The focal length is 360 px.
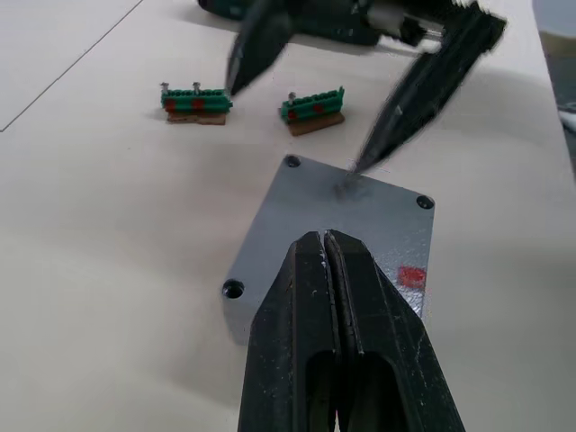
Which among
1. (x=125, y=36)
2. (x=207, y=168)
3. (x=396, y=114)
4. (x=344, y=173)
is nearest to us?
(x=396, y=114)

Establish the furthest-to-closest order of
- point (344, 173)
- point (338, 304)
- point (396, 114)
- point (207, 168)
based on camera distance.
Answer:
point (207, 168), point (344, 173), point (396, 114), point (338, 304)

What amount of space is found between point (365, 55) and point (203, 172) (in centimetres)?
19.6

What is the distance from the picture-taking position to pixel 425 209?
6.19 inches

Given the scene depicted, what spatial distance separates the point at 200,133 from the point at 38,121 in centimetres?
11.3

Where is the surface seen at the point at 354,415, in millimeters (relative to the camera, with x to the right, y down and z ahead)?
(12, 36, 62)

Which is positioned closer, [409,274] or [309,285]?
[309,285]

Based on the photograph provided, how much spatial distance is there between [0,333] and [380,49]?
1.137 feet

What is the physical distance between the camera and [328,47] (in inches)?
12.65

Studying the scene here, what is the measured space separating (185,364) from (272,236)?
0.07 meters

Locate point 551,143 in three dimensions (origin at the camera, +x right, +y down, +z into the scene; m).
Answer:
(0.214, -0.057, 0.282)

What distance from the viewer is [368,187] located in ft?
0.53

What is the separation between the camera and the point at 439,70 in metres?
0.13

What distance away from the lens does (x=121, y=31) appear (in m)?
0.31

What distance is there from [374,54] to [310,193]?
0.23 meters

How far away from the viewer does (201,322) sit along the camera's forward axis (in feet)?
0.56

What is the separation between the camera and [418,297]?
0.411ft

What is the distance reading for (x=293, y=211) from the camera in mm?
150

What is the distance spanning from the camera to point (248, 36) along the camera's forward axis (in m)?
0.16

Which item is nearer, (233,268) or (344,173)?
(233,268)

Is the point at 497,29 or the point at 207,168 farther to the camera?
the point at 207,168

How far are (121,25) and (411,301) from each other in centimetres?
34.2

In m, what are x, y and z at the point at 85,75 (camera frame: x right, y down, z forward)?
(-0.159, -0.109, 0.274)
